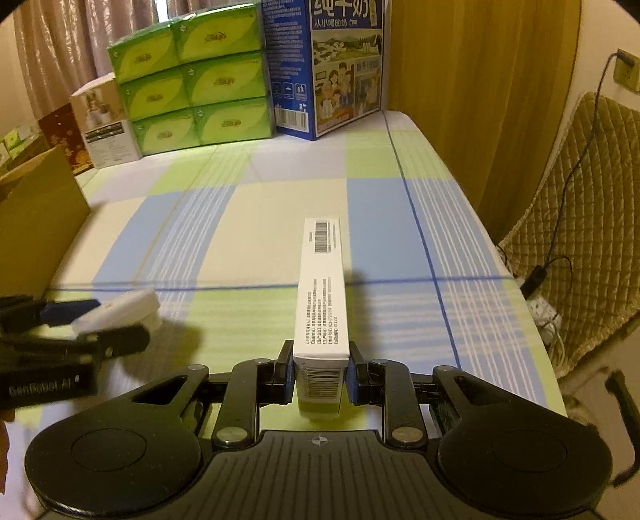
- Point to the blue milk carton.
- 323,68
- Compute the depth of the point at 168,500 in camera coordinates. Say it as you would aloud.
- four centimetres
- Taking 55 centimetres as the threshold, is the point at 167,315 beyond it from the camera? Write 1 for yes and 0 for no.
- 0
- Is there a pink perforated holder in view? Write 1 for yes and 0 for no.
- 0
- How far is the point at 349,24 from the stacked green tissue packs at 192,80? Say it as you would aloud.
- twenty-seven centimetres
